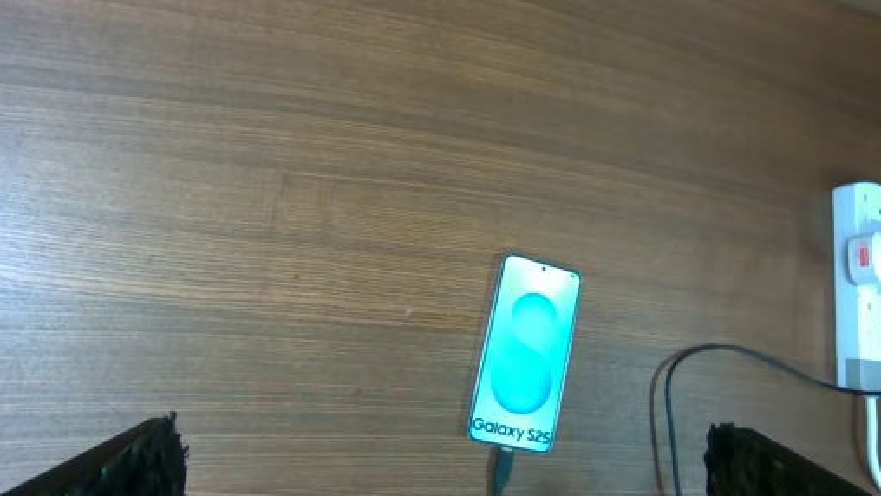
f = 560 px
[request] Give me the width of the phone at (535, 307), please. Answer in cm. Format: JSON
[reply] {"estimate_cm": 7.0}
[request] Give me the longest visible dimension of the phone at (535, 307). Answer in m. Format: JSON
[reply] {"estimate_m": 0.144}
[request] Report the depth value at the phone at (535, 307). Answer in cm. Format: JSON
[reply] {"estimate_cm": 44.7}
